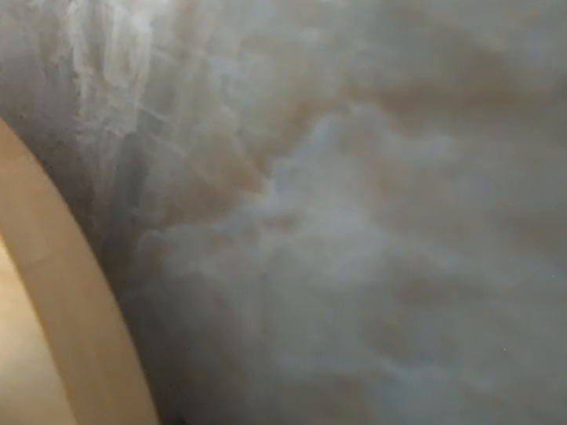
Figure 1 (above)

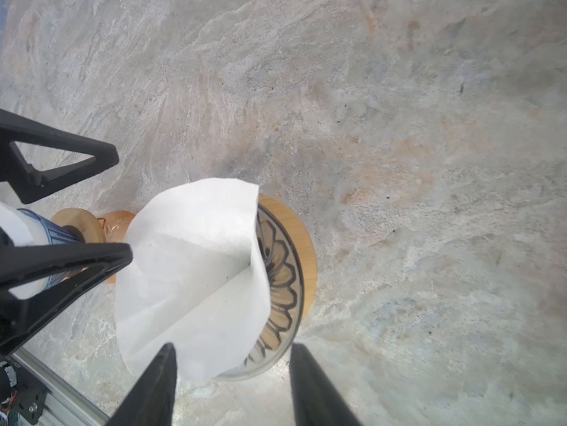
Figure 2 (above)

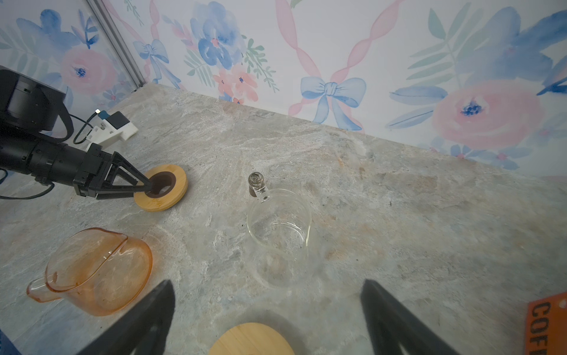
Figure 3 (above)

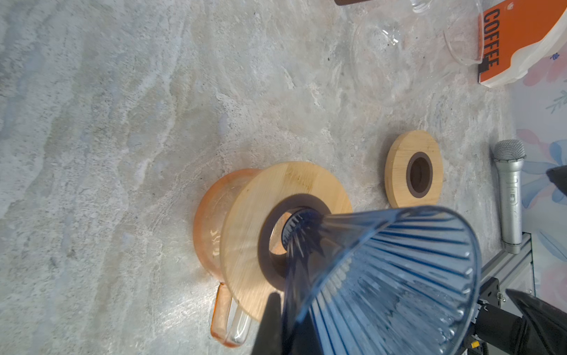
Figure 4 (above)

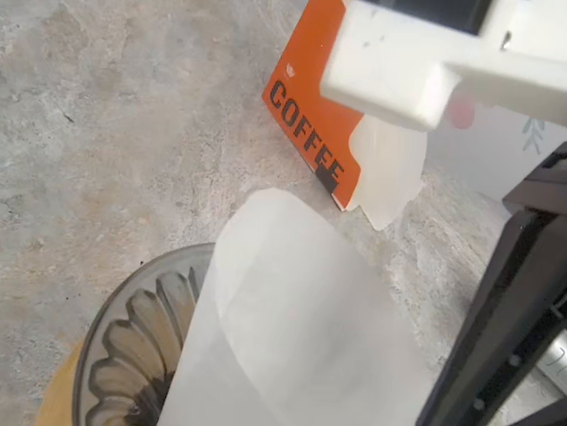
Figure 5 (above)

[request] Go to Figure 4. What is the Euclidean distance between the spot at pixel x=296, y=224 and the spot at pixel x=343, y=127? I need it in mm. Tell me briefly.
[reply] The distance is about 181 millimeters.
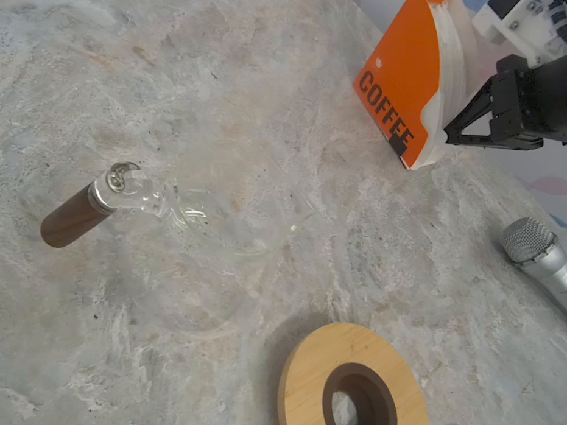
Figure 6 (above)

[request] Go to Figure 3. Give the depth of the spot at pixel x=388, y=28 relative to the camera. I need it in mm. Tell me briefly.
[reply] It's about 335 millimeters away.
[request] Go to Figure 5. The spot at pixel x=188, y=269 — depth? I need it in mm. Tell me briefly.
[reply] The depth is 195 millimeters.
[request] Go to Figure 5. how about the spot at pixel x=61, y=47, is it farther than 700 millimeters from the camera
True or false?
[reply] False
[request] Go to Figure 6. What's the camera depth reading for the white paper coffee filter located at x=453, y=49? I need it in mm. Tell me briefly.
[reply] Around 432 millimeters.
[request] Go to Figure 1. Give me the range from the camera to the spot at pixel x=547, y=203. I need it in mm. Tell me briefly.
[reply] It's roughly 58 millimeters from the lens.
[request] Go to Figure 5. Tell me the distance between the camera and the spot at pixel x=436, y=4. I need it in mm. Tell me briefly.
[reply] The camera is 135 millimeters from the spot at pixel x=436, y=4.
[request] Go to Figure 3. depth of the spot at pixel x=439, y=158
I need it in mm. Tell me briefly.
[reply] 400 millimeters.
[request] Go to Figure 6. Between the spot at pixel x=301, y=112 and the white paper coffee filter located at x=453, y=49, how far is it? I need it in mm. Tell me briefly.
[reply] That's roughly 161 millimeters.
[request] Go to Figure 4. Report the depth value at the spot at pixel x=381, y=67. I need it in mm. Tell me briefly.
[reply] I'd estimate 325 millimeters.
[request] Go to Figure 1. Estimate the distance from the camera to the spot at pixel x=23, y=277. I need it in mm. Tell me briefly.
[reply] About 61 millimeters.
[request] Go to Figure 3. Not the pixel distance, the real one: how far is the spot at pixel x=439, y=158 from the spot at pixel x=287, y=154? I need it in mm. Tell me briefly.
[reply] 308 millimeters or so.
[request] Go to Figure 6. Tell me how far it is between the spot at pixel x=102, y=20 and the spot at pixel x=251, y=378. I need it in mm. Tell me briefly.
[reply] The distance is about 353 millimeters.
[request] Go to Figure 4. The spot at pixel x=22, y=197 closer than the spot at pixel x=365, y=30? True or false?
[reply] True
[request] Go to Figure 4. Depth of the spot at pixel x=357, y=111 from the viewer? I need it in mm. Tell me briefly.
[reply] Maybe 308 millimeters.
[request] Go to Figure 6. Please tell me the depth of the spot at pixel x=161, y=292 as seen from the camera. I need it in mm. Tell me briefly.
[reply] Looks like 302 millimeters.
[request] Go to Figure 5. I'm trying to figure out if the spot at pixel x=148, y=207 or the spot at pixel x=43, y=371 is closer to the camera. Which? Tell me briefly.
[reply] The spot at pixel x=43, y=371 is nearer the lens.
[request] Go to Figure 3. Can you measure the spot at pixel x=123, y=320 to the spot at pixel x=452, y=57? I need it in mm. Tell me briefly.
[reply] The distance is about 491 millimeters.
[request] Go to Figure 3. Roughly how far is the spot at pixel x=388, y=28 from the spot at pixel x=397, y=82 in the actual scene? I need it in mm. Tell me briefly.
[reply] Looks like 92 millimeters.
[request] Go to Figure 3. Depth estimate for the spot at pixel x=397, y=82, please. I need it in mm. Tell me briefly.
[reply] Close to 381 millimeters.
